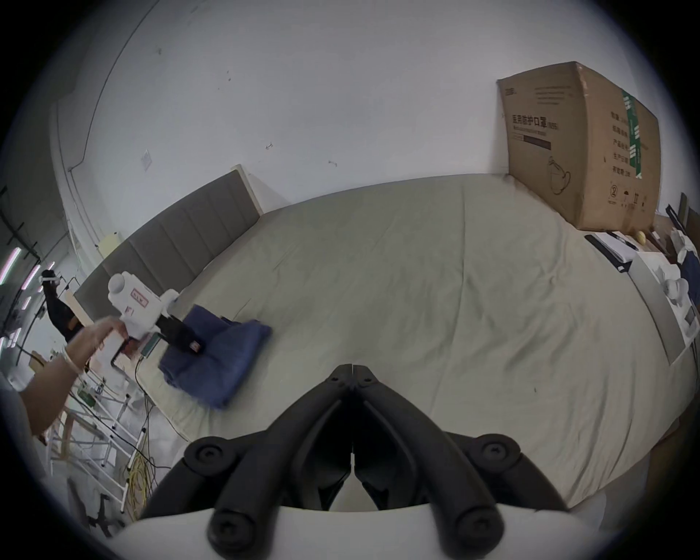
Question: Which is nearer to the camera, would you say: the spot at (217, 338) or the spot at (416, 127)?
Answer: The spot at (217, 338).

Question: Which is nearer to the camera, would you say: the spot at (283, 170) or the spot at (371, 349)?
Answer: The spot at (371, 349).

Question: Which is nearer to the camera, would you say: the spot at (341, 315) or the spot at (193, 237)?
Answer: The spot at (341, 315).

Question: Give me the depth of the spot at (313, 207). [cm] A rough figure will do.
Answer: 98cm.

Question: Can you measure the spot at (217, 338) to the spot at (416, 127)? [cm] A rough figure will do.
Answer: 111cm.

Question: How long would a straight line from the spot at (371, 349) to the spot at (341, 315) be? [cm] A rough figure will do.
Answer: 10cm.

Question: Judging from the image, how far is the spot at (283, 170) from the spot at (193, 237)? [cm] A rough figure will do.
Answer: 63cm.

